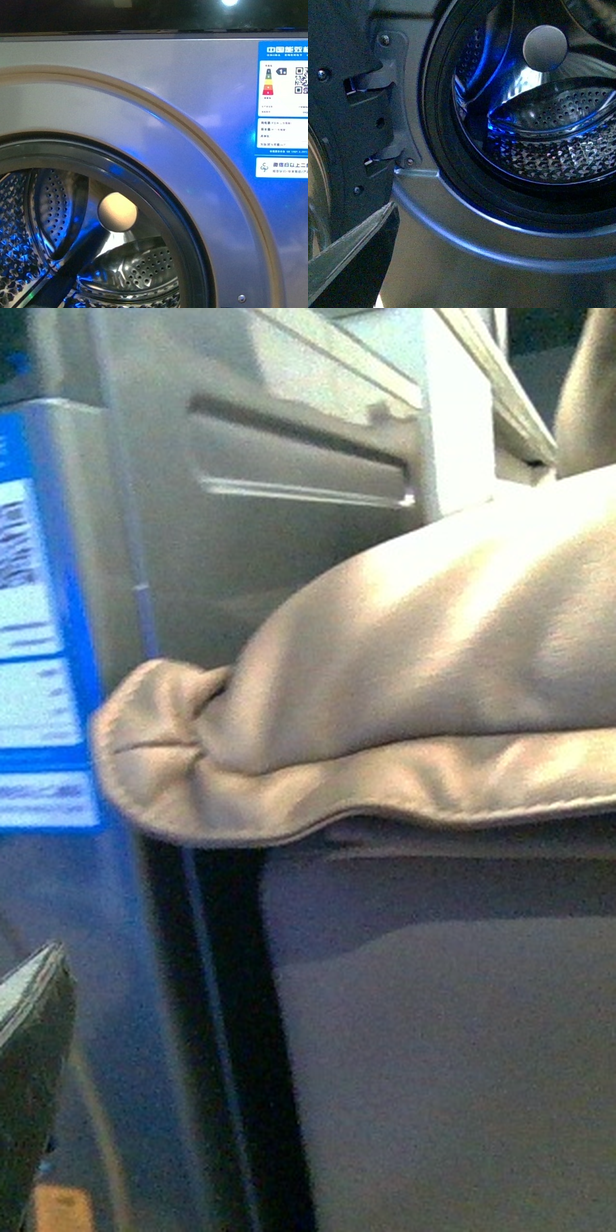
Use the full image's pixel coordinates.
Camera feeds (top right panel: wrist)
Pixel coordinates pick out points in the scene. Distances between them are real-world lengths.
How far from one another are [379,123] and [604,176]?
378 millimetres

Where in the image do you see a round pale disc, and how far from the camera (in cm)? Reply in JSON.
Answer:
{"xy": [545, 48], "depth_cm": 70.7}

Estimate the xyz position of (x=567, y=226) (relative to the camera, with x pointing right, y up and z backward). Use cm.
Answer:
(16.5, -11.4, -42.5)

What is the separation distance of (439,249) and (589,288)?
0.271 m

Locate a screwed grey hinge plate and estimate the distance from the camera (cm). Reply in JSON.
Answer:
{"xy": [399, 115], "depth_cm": 34.0}

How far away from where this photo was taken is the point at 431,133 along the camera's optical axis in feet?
1.159

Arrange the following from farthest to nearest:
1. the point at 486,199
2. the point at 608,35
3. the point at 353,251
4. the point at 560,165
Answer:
the point at 608,35
the point at 560,165
the point at 486,199
the point at 353,251

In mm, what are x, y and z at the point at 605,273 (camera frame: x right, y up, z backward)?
(238, -200, -444)

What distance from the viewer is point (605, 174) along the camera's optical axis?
1.543 feet

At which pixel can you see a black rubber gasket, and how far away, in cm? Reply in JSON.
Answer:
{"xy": [440, 129], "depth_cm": 35.4}

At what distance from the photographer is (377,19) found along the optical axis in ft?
0.941

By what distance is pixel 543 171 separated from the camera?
52.3 cm

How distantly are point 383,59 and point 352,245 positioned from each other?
26.8 cm

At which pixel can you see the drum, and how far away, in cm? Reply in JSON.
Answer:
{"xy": [575, 149], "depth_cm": 58.7}

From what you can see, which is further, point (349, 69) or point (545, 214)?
point (545, 214)

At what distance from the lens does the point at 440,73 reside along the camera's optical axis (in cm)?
31.5

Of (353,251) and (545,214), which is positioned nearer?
(353,251)

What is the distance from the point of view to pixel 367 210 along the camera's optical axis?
335 millimetres

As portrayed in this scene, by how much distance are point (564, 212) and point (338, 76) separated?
1.191 feet

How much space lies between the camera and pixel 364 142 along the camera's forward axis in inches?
11.79

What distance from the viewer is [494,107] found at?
756mm
